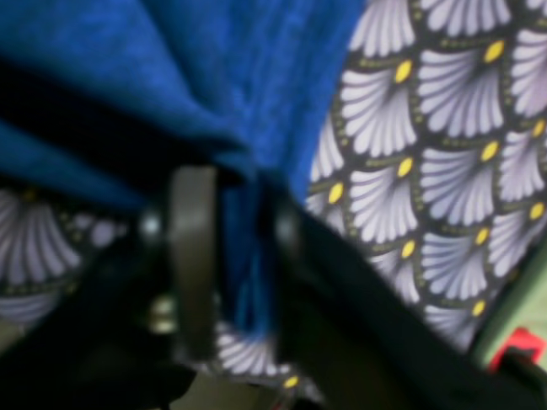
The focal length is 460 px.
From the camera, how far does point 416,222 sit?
0.16m

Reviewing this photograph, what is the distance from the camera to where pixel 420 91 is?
0.14 meters

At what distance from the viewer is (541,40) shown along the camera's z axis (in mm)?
153

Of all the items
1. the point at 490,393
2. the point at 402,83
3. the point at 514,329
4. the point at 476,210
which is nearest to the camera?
the point at 490,393

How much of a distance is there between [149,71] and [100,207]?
1.41 inches

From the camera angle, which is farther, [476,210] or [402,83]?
[476,210]

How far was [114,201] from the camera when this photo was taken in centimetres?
10.0

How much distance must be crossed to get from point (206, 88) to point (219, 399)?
1.11 m

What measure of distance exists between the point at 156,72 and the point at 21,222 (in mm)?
48

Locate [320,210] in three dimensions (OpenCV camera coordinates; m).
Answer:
(0.014, 0.002, 0.140)

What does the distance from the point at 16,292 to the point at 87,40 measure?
0.06 m

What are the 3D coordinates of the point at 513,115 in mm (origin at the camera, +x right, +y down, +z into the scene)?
(77, -28, 158)

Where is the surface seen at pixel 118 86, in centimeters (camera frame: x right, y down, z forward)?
(-3.0, -2.3, 9.0)

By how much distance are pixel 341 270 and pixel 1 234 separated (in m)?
0.08

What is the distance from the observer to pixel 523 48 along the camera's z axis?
151mm

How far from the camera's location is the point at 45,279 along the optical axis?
108mm

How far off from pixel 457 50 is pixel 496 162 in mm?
41

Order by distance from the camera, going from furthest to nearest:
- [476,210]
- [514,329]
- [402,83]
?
1. [514,329]
2. [476,210]
3. [402,83]

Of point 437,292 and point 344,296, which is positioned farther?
point 437,292

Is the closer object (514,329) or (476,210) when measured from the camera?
(476,210)

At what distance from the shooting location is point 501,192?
0.17 m

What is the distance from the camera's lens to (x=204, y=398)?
3.527 feet

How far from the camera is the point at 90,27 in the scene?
86mm
